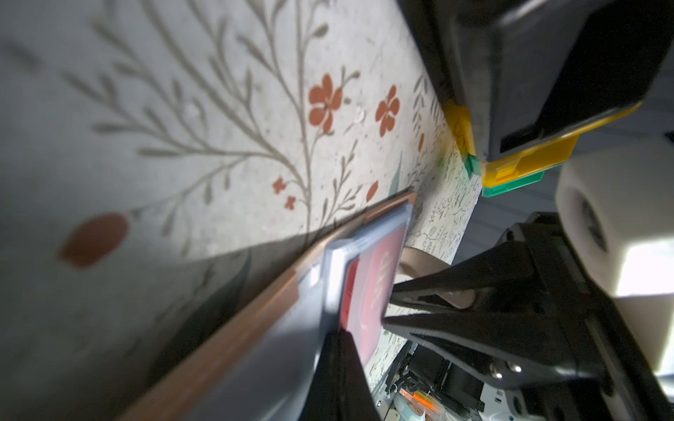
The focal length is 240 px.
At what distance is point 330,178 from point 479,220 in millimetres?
720

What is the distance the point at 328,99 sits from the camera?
0.06 meters

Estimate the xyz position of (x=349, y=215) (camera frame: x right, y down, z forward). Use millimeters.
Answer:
(5, 2, 91)

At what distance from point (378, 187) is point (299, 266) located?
51 mm

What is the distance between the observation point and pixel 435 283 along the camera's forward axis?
0.13m

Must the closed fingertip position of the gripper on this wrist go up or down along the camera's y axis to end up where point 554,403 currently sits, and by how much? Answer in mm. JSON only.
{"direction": "down", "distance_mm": 36}

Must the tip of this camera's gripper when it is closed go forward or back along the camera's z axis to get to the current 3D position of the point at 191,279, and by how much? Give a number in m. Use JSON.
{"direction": "back", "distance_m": 0.047}

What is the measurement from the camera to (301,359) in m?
0.08

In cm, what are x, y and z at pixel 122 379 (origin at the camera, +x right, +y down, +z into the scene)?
(-3.9, 2.9, 4.3)

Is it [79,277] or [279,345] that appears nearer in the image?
[79,277]

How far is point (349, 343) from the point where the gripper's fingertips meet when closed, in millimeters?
13

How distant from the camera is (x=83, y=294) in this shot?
3.4 centimetres

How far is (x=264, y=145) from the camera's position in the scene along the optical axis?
1.96 inches

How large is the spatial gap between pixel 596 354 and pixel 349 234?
0.11m

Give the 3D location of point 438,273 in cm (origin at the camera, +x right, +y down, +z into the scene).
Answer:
(5.9, 3.4, 13.6)

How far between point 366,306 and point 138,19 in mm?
111

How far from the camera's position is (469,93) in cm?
7.0

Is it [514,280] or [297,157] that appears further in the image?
[514,280]

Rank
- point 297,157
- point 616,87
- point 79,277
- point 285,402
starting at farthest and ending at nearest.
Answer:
point 616,87 → point 285,402 → point 297,157 → point 79,277

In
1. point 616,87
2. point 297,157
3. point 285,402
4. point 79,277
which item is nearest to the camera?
point 79,277

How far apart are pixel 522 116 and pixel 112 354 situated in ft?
0.47

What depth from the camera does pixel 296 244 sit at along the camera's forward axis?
70mm

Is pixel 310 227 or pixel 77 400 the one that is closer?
pixel 77 400

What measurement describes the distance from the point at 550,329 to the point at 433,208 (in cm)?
12.2

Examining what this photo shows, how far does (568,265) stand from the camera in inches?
4.60

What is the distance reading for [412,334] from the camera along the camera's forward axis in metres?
0.14

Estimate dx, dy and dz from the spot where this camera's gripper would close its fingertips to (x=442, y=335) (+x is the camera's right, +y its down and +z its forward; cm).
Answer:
(5.5, 0.9, 2.8)
